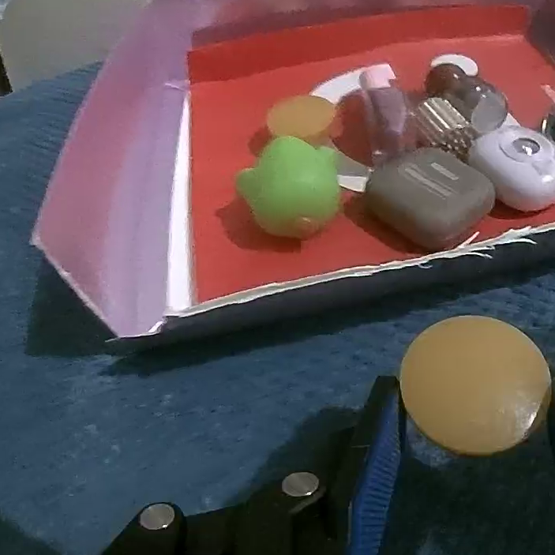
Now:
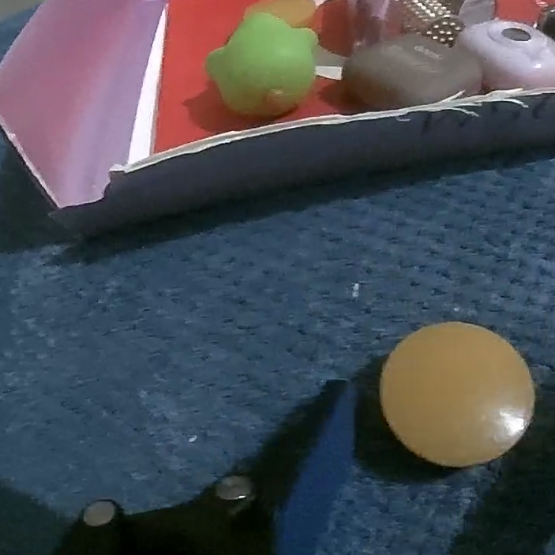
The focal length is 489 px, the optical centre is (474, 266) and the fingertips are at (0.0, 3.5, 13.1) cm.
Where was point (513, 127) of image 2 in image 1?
[522, 256]
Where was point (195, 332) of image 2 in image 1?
[250, 447]
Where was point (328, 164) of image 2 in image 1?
[357, 298]
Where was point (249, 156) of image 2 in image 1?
[287, 301]
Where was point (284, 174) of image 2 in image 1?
[318, 307]
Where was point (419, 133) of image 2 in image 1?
[438, 272]
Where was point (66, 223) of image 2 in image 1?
[121, 344]
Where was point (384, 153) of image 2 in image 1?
[405, 286]
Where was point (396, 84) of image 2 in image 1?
[414, 207]
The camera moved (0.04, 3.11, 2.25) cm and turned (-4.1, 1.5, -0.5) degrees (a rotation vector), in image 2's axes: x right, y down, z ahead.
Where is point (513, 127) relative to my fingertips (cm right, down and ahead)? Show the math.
In image 1: (522, 256)
Lens distortion: small
With the camera's turn undone = (522, 256) rotated by (4.1, -1.5, 0.5) degrees = (510, 221)
Shift in y = 221 - 127 = 94 px
Pixels from centre = 221 - 266 = -45 px
Depth = (focal length × move down - pixels from centre × move ahead) / shift = (489 × 3.11 - (-45) × 2.25) / 94 = (1520.79 - (-101.25)) / 94 = 1622.04 / 94 = 17.3 cm
Right of the camera ≈ 1.4 cm
Down from the camera ≈ -5.1 cm
Offset = (right, down, depth) - fingertips = (1.4, -5.1, 17.3) - (0.0, 3.5, 13.1) = (1.4, -8.6, 4.2) cm
Between the fingers? no
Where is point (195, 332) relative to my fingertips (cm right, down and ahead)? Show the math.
In image 1: (250, 447)
Lens distortion: too large to triangulate
Depth ≈ 12.5 cm
Right of the camera ≈ -8.2 cm
Down from the camera ≈ 1.9 cm
Offset = (right, down, depth) - fingertips = (-8.2, 1.9, 12.5) - (0.0, 3.5, 13.1) = (-8.2, -1.6, -0.6) cm
Between the fingers? no
